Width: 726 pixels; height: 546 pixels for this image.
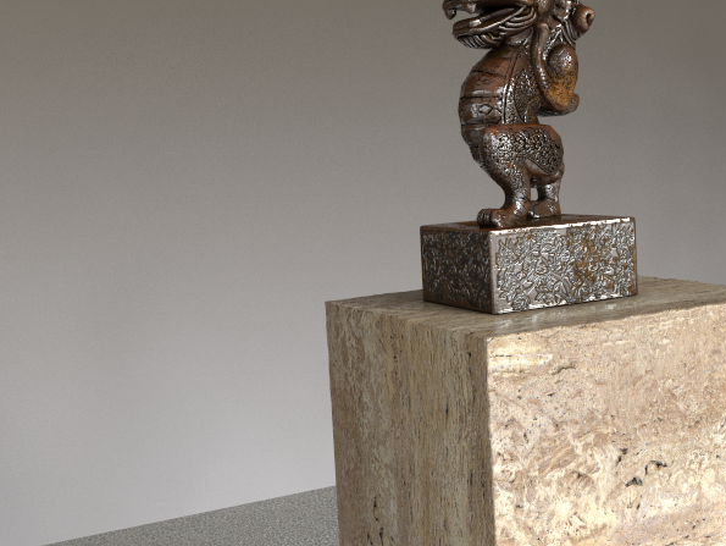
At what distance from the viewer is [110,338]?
249cm

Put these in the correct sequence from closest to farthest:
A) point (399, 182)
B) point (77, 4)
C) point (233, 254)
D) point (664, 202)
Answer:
1. point (77, 4)
2. point (233, 254)
3. point (399, 182)
4. point (664, 202)

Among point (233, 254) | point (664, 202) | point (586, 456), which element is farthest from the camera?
point (664, 202)

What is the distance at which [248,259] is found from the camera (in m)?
2.63

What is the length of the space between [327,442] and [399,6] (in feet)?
3.70

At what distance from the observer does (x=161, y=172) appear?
8.23 ft

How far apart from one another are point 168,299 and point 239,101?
50 centimetres

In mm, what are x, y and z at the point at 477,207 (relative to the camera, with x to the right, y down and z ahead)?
(309, -178, 2912)

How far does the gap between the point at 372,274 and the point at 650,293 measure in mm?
1796

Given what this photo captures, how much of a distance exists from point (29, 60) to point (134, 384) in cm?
77

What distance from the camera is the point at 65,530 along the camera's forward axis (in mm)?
2474

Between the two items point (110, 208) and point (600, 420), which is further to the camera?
point (110, 208)

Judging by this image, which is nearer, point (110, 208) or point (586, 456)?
point (586, 456)

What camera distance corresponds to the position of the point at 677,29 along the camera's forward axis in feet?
10.4

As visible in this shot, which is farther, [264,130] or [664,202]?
[664,202]

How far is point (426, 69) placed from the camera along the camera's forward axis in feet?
9.22

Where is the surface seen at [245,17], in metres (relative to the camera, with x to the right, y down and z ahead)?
(-0.28, -0.61, 2.58)

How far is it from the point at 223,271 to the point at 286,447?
47 cm

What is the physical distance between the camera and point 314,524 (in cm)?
249

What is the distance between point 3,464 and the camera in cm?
240

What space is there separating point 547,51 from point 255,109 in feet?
5.52

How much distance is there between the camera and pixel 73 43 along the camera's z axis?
2397mm

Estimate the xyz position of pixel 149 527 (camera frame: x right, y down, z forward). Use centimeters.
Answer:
(-50, 59, 254)
